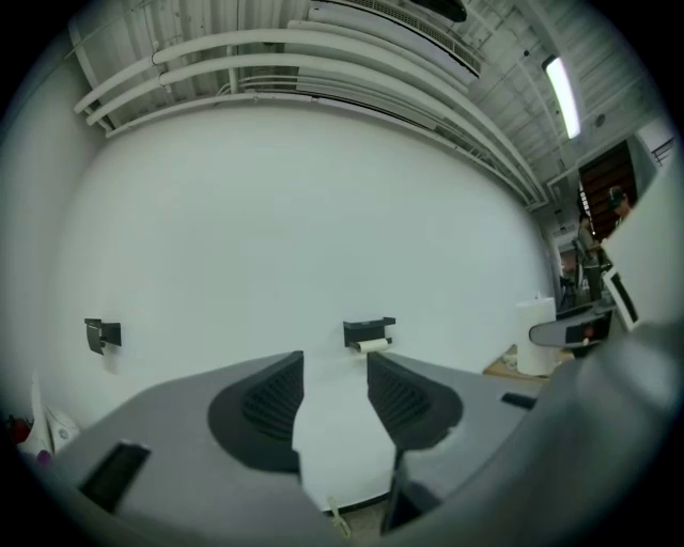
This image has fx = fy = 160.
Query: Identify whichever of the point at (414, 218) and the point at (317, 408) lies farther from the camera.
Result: The point at (414, 218).
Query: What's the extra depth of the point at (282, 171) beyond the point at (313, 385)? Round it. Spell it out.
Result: Fifteen centimetres.
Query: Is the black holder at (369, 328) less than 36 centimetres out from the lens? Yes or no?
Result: No.
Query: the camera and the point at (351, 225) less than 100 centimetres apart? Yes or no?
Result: Yes.
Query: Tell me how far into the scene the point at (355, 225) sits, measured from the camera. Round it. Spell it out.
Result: Sixty-seven centimetres.
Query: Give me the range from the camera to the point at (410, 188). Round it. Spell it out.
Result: Eighty-four centimetres.
